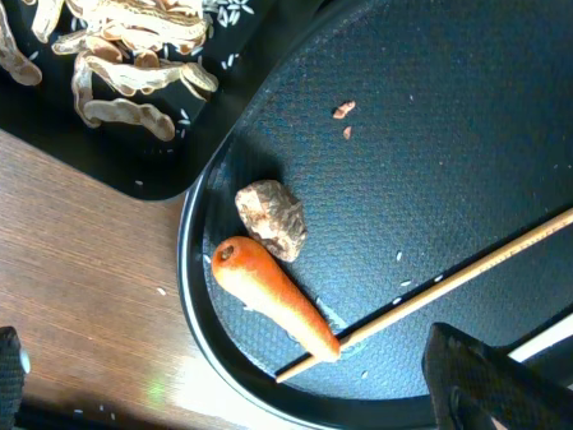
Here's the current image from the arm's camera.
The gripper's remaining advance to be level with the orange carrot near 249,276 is 12.9 cm.
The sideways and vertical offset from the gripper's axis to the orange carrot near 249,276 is 1.2 cm to the right and 7.5 cm down.
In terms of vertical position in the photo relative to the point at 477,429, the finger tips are further up.
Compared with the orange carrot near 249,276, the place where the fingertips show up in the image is lower.
